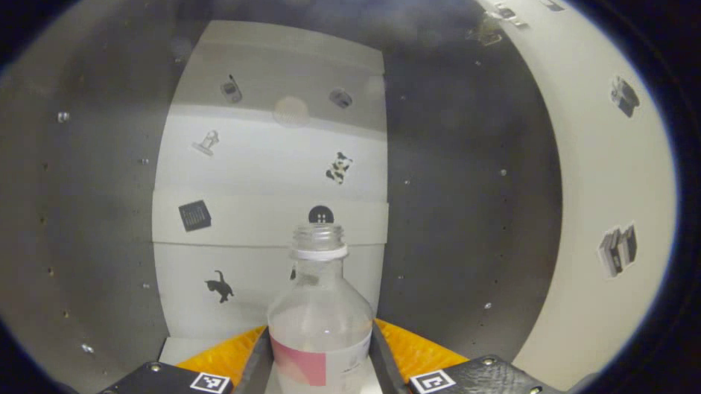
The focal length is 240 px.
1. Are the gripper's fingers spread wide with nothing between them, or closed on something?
They are closed around a clear plastic bottle.
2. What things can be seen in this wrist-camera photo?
A clear bottle with a pink and white label, orange and black gripper fingers with square markers, dark panels, and pale surfaces with small grey and black pictures on them.
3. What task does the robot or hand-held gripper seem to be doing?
It seems to be picking up or moving a plastic bottle.
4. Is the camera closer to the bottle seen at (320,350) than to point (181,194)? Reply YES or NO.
YES.
